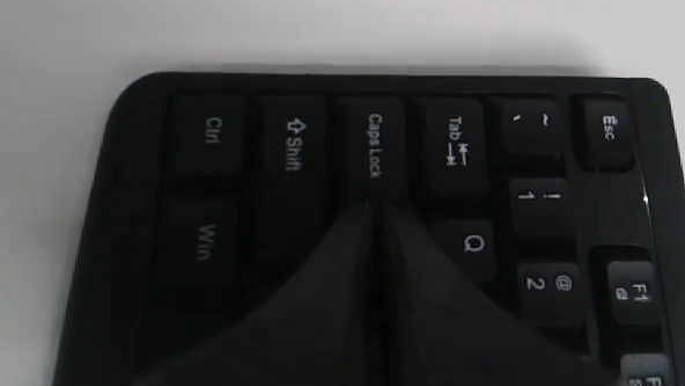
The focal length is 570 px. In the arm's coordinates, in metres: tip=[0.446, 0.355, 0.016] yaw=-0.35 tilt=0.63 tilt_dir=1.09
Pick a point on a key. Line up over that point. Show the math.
Key: at (374, 122)
Spot straight below the gripper: (363, 268)
Offset right in the image ~ -0.001 m
Offset up in the image ~ 0.034 m
Image right, in the arm's axes = (cos(yaw), sin(yaw)) = (cos(-0.35), sin(-0.35)) = (0.939, -0.343)
Image up, in the arm's axes = (-sin(yaw), cos(yaw)) = (0.343, 0.939)
Move = offset right * image right + offset up * image up = -0.001 * (0.939, -0.343) + 0.034 * (0.343, 0.939) = (0.011, 0.032) m
New position = tip + move = (0.446, 0.355) + (0.011, 0.032) = (0.457, 0.387) m
Length of the move = sqrt(0.011**2 + 0.032**2) = 0.034 m
Already lined up (within 0.02 m)? 0.034 >= 0.02, so no
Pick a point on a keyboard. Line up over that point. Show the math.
Keyboard: at (544, 182)
Spot straight below the gripper: (363, 268)
Offset right in the image ~ 0.039 m
Offset up in the image ~ 0.021 m
Image right, in the arm's axes = (cos(yaw), sin(yaw)) = (cos(-0.35), sin(-0.35)) = (0.939, -0.343)
Image up, in the arm's axes = (-sin(yaw), cos(yaw)) = (0.343, 0.939)
Move = offset right * image right + offset up * image up = 0.039 * (0.939, -0.343) + 0.021 * (0.343, 0.939) = (0.044, 0.006) m
New position = tip + move = (0.446, 0.355) + (0.044, 0.006) = (0.490, 0.361) m
Length of the move = sqrt(0.044**2 + 0.006**2) = 0.044 m
Already lined up (within 0.02 m)? 0.044 >= 0.02, so no
